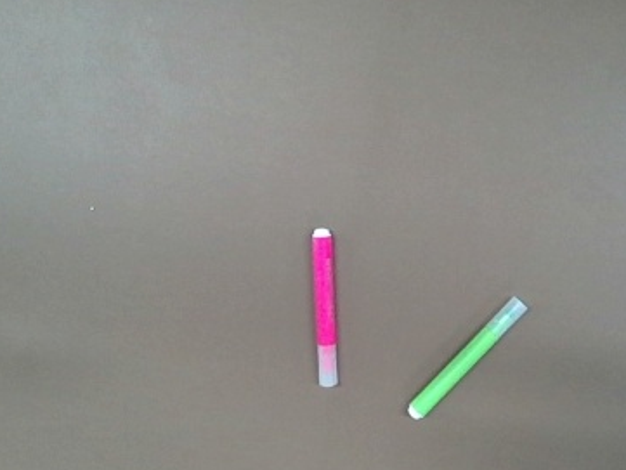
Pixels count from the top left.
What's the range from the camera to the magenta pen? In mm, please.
558 millimetres
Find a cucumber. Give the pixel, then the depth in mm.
not visible
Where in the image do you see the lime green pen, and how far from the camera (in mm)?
(467, 358), 549 millimetres
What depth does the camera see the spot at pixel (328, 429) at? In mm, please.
574 millimetres
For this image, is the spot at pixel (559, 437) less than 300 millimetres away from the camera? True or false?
false
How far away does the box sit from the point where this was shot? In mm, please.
can't see any box
